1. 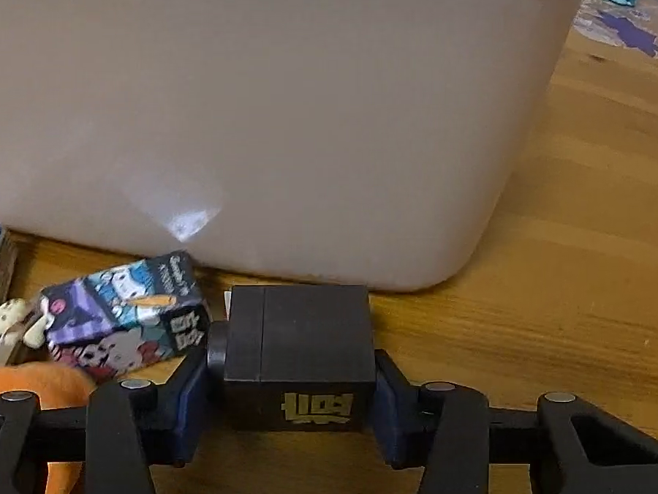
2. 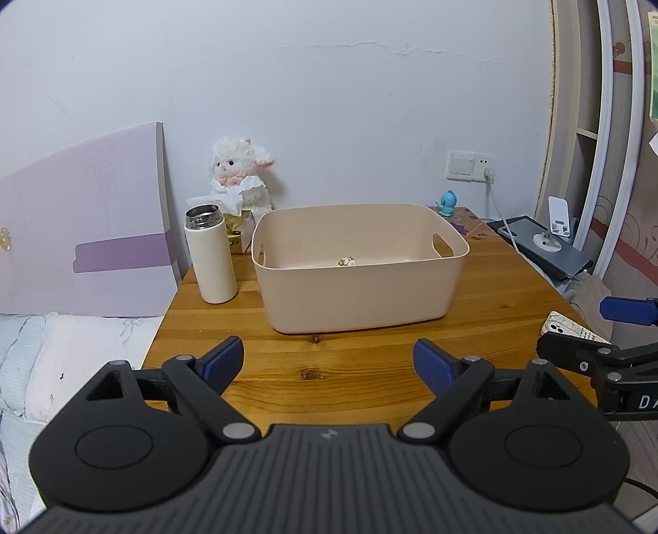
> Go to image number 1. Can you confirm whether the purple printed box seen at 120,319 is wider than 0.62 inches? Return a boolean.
true
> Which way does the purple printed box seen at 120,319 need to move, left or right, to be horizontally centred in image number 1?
right
